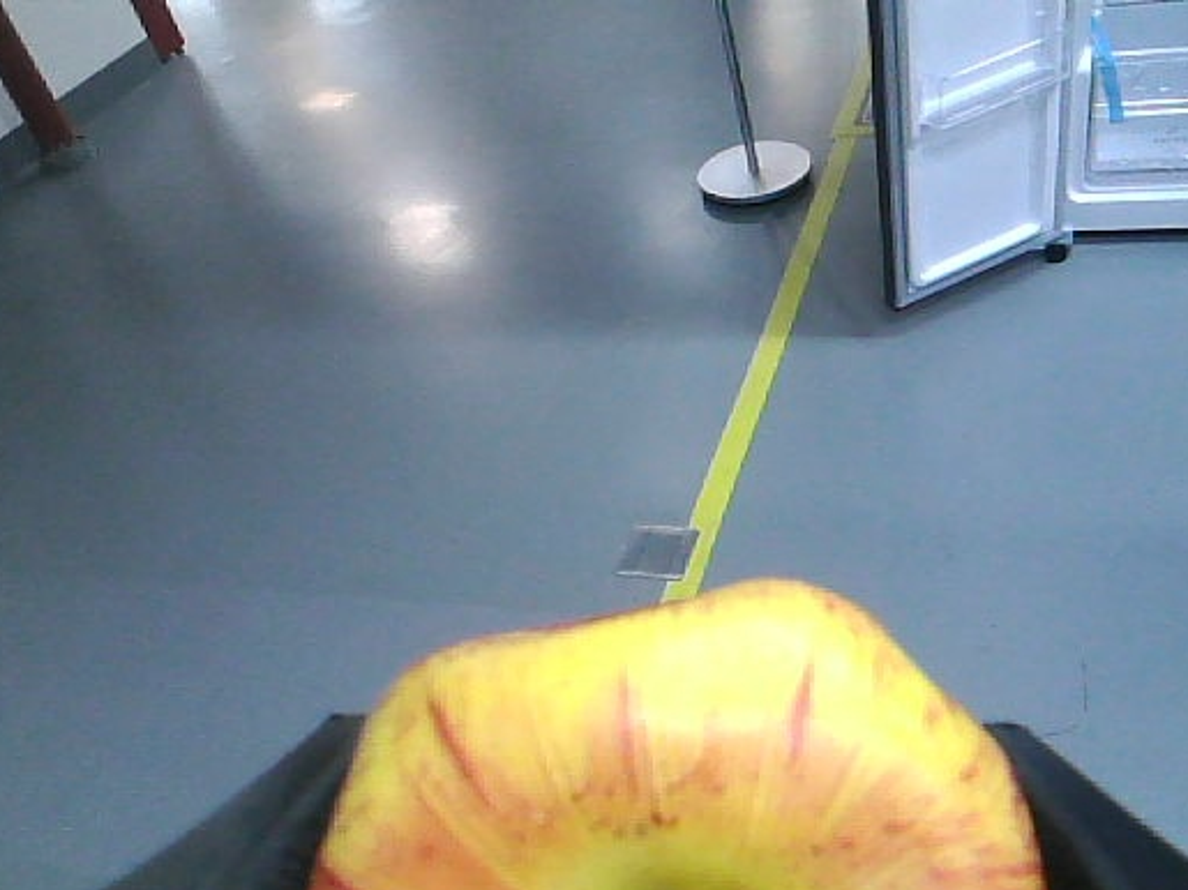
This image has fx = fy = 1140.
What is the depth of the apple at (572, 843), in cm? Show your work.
Physical size ≈ 5.9 cm
Endpoints: (324, 843), (1034, 843)
Apparent size = 1034 - 324 = 710 px
Distance from the camera = focal length * physical size / apparent size = 1140 * 5.9 / 710 = 9.5 cm
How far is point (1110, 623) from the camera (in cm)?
157.1
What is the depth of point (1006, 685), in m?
1.526
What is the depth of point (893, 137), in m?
1.902
